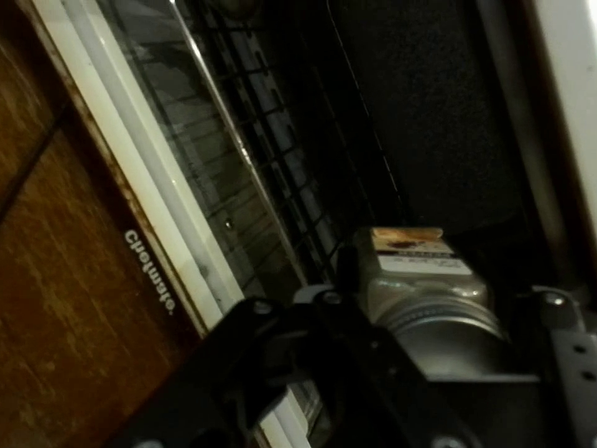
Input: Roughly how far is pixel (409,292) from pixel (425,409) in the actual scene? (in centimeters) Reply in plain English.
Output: Close to 6.8 cm.
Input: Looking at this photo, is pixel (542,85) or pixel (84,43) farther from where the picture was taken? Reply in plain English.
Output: Pixel (84,43) is deeper.
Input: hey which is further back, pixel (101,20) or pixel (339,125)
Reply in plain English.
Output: The farther one is pixel (339,125).
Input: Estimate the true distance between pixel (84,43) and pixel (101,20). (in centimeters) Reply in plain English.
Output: Approximately 1.4 cm.
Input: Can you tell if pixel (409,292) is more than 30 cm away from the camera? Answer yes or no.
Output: no
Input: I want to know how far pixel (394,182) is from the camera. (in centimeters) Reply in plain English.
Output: Looks like 40.9 cm.
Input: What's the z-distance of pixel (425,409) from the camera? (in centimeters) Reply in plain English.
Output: Its depth is about 7.5 cm.
